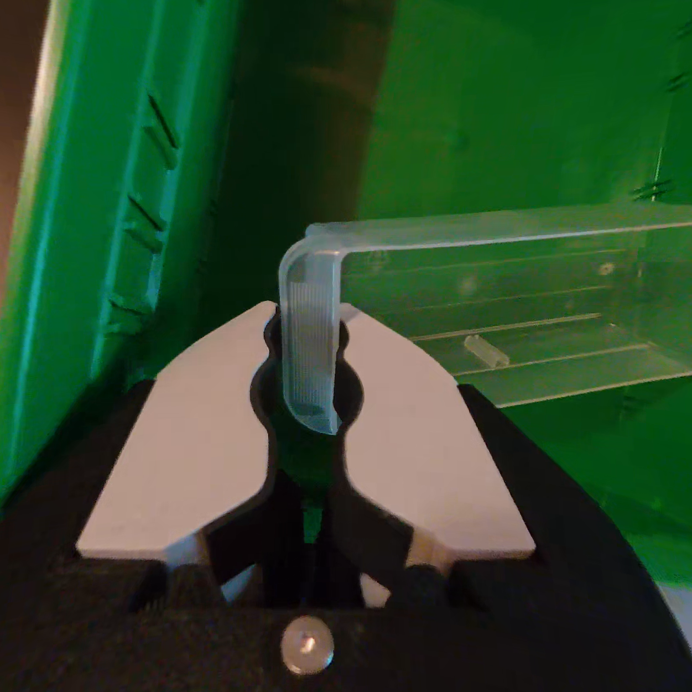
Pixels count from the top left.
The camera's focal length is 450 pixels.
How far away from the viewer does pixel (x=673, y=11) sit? 201 millimetres.
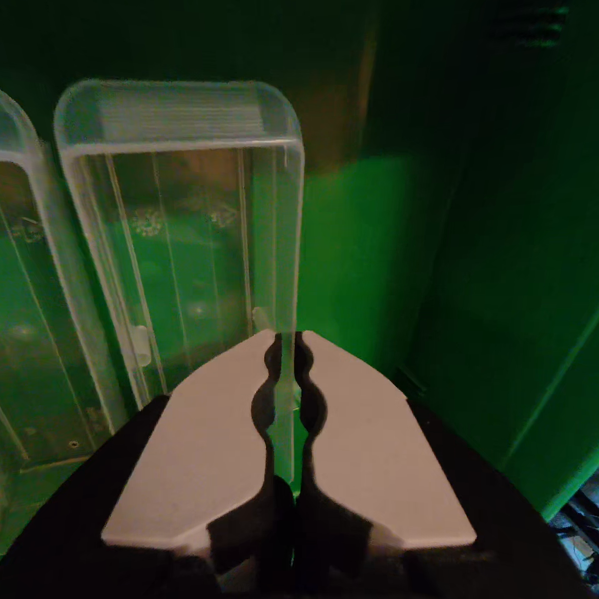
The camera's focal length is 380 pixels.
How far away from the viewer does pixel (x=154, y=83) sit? 101 millimetres.
